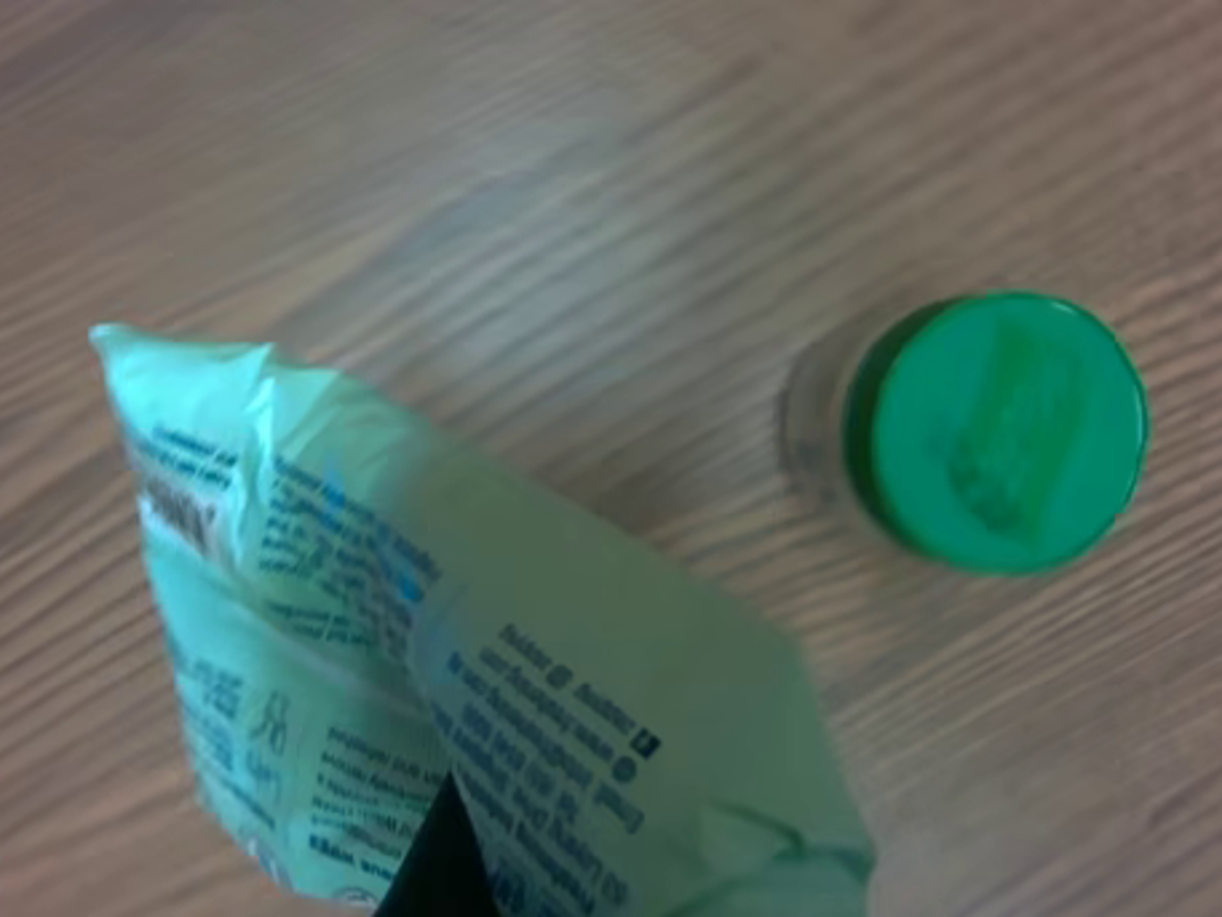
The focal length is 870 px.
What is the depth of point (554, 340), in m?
0.275
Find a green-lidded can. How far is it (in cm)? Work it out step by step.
Position in the image: (966, 410)
Endpoints: (967, 298), (967, 568)
Size in pixels = 568 - 298 = 270 px
Actual size ~ 6.1 cm
Depth = focal length * actual size / size in pixels = 870 * 6.1 / 270 = 19.7 cm
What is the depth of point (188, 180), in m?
0.266
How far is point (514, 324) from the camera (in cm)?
27.4
